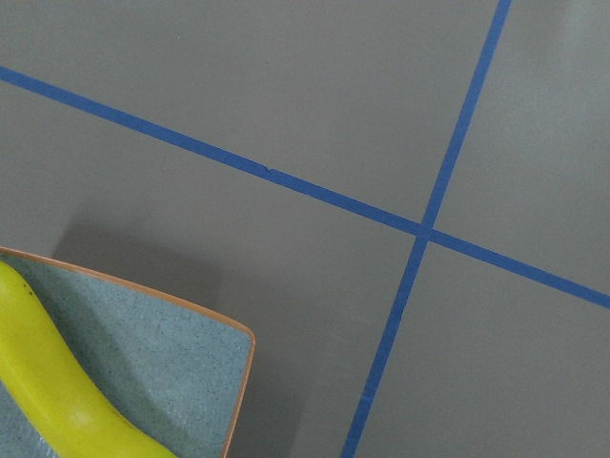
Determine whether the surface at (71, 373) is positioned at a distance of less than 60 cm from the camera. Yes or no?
yes
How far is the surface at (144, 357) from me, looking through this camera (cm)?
about 29 cm
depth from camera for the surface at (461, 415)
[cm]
about 35 cm
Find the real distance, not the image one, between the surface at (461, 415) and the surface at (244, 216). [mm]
about 233 mm
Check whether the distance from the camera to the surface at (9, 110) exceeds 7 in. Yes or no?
yes
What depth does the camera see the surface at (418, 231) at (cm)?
about 35 cm
